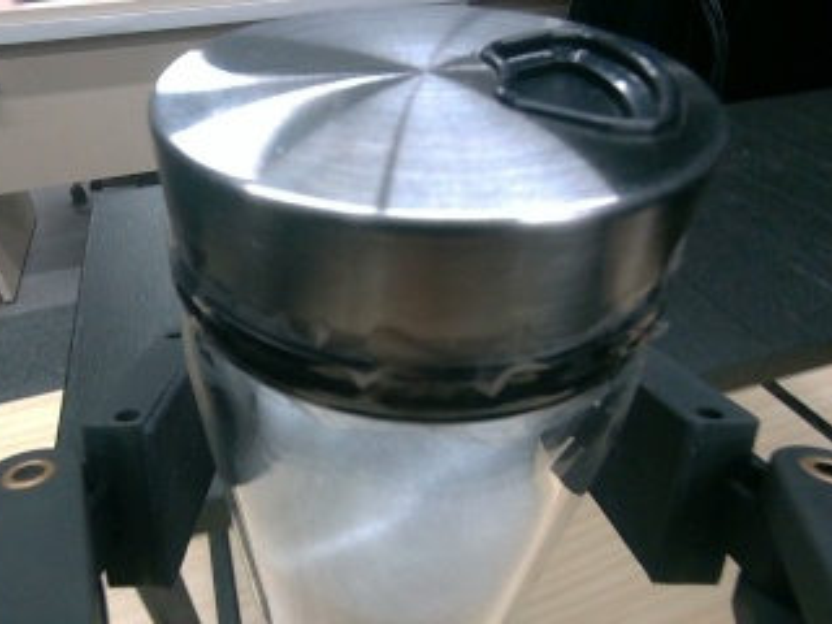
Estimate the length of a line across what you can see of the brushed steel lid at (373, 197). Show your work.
Actual size ≈ 5.0 cm
Opposite edges: (168, 194), (693, 204)
Size in pixels = √((693 − 168)² + (204 − 194)²) = 525 px
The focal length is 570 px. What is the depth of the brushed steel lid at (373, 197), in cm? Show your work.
Depth = focal length × actual size ÷ size in pixels = 570 × 5.0 ÷ 525 = 5.4 cm
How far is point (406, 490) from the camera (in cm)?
6.4
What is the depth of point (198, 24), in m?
1.473
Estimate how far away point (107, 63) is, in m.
1.455
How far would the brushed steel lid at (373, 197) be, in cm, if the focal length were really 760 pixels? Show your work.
Depth = focal length × actual size ÷ size in pixels = 760 × 5.0 ÷ 525 = 7.2 cm
